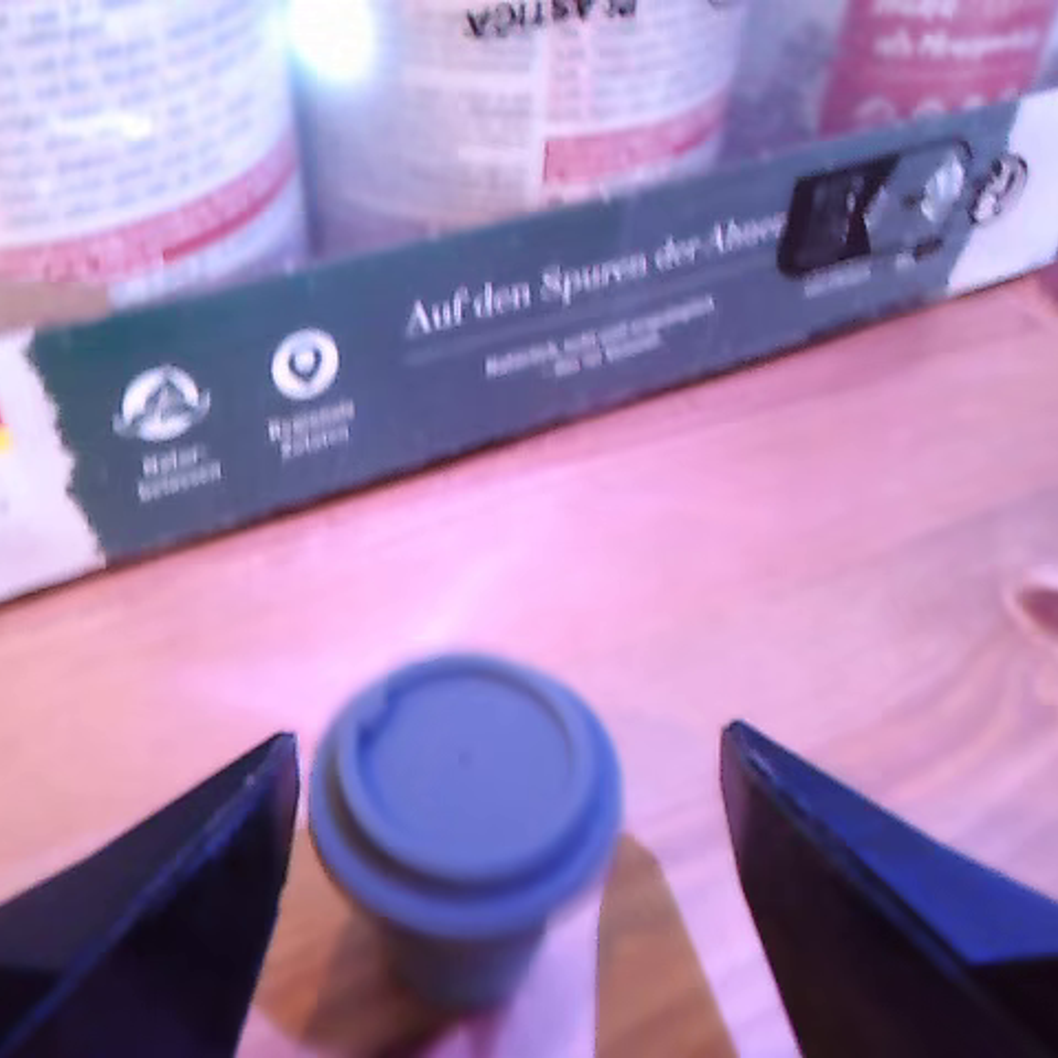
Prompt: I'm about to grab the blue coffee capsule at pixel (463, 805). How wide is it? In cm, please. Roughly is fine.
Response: 3 cm

